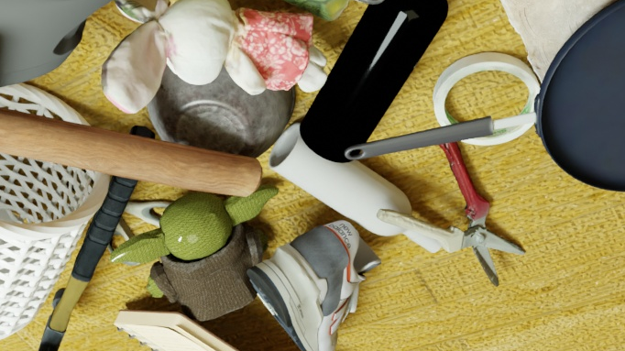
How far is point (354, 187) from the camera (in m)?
0.803
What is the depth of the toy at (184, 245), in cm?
88.2
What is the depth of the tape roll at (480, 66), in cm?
76.5
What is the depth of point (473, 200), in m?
0.822
